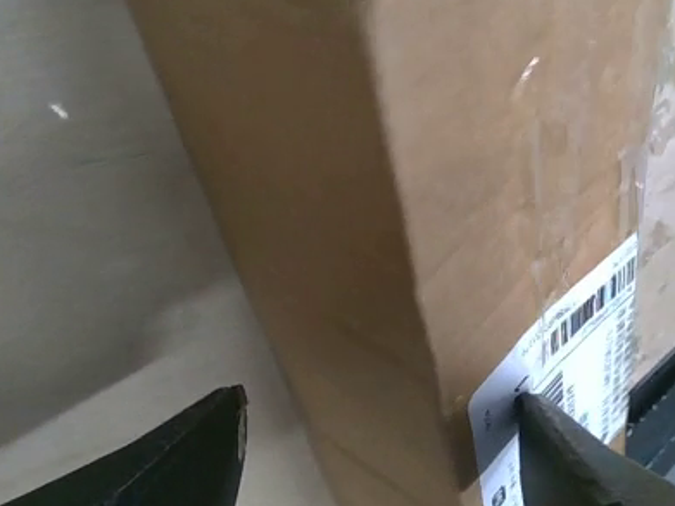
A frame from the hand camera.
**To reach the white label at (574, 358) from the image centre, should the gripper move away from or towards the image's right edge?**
towards

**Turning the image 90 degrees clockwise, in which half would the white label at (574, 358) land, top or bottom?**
bottom

